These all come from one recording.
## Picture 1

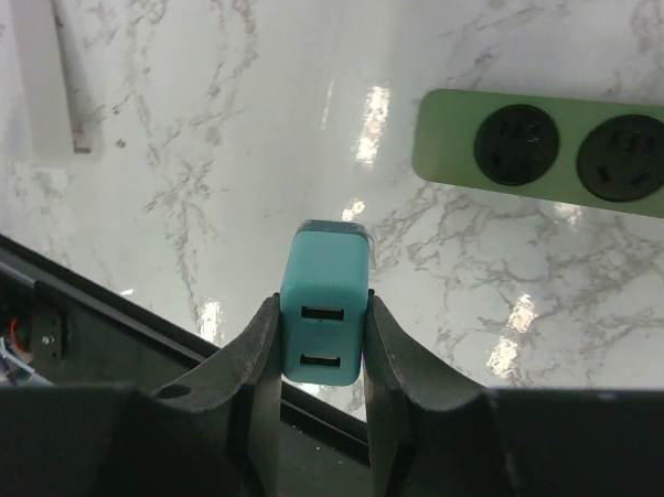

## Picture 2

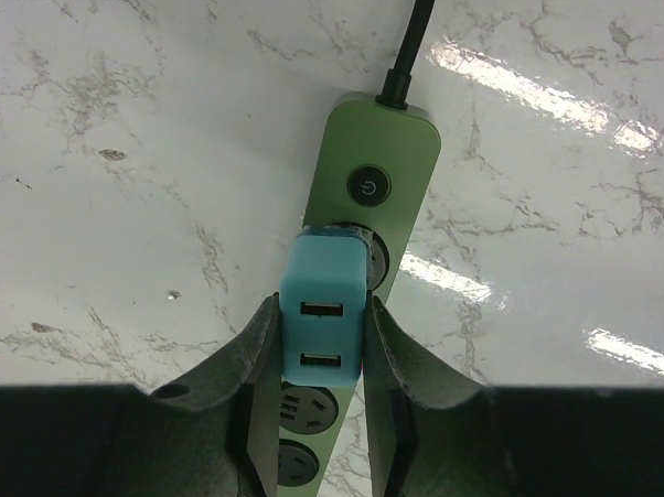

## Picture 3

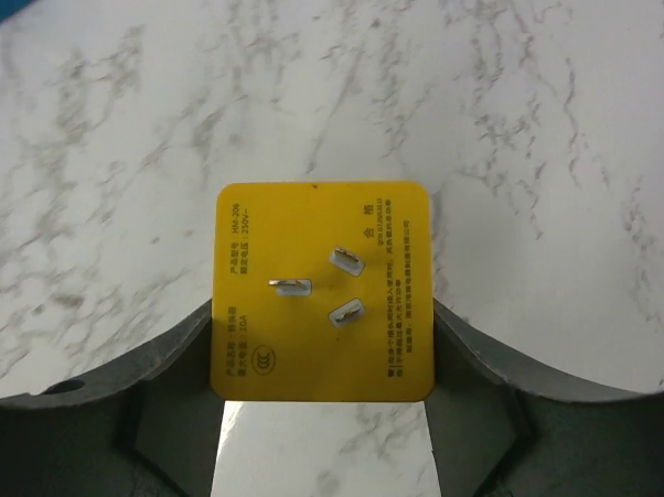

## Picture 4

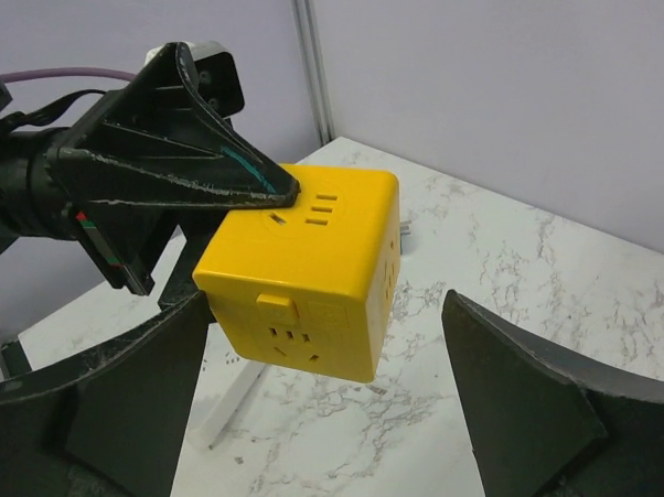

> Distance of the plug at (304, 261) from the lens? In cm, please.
13.7 cm
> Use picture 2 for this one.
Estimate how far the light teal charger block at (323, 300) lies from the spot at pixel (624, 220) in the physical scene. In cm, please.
15.7 cm
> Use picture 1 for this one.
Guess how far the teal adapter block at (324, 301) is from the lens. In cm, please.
12.6 cm
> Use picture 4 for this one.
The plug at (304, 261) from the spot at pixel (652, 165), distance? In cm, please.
57.3 cm
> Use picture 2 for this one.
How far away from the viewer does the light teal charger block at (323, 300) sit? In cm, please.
12.8 cm
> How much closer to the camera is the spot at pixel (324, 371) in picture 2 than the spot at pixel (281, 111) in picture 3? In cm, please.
12.2 cm
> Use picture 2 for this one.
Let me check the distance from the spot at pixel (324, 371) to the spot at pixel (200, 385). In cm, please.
6.3 cm
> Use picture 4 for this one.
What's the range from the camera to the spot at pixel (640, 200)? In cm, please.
56.3 cm
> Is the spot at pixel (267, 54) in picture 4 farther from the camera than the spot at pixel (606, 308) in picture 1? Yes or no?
yes
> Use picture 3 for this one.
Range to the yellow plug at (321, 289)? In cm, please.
11.4 cm
